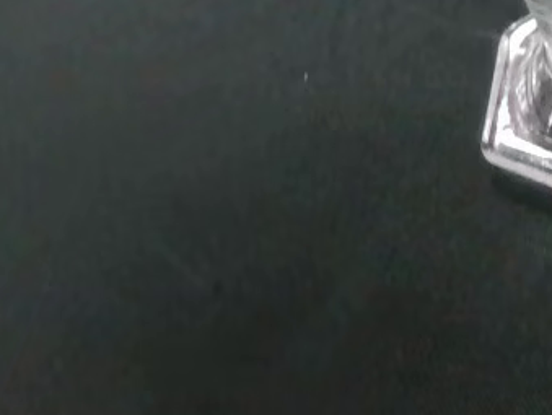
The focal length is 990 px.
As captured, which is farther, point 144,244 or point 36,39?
point 36,39

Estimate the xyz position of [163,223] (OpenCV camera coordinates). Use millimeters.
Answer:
(-27, 4, 235)

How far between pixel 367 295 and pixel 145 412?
51mm

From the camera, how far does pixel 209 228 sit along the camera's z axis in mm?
225

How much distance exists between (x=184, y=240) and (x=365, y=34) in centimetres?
6.7

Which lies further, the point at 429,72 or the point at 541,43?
the point at 429,72

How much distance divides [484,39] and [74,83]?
136 mm

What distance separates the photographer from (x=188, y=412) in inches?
7.67

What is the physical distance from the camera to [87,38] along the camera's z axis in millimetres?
315

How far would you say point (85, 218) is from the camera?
253 mm

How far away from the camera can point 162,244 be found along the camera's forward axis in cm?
23.0

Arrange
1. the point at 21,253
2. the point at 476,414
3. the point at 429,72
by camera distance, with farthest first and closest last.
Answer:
the point at 21,253 > the point at 429,72 > the point at 476,414

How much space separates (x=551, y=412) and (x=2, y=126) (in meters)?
0.206

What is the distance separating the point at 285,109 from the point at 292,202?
0.102ft

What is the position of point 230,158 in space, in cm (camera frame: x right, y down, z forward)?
(-1.1, -1.2, 23.7)

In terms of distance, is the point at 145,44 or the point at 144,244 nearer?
the point at 144,244

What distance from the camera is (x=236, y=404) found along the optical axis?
190mm

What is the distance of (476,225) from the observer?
186 millimetres

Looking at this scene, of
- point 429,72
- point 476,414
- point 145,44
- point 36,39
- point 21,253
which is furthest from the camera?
point 36,39

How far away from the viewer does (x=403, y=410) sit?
170 millimetres

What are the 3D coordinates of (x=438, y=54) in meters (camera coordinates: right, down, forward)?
(0.036, -0.034, 0.221)

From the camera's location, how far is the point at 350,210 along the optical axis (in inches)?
8.09

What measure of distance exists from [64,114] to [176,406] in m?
0.123
